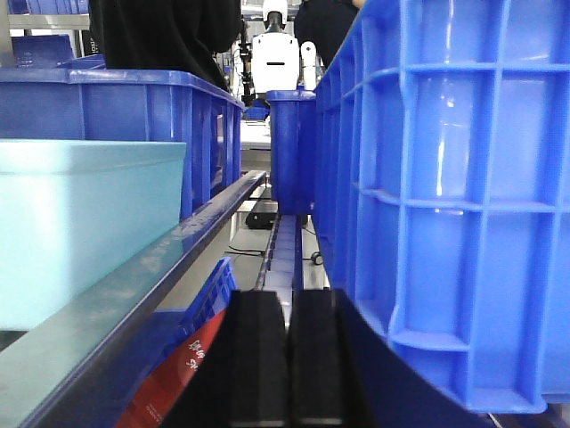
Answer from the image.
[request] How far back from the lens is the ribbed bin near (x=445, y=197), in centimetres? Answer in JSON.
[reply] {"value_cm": 17.9}
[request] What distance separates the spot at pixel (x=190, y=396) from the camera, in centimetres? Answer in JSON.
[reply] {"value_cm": 7.5}
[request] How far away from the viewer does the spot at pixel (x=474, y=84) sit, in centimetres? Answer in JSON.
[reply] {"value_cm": 16.8}
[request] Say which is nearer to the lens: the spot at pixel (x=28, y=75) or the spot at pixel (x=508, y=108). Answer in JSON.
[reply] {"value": "spot at pixel (x=508, y=108)"}
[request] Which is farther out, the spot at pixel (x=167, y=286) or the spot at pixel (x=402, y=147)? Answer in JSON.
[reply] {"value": "spot at pixel (x=167, y=286)"}
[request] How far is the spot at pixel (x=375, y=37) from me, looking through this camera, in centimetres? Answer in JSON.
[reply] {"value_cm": 19.5}
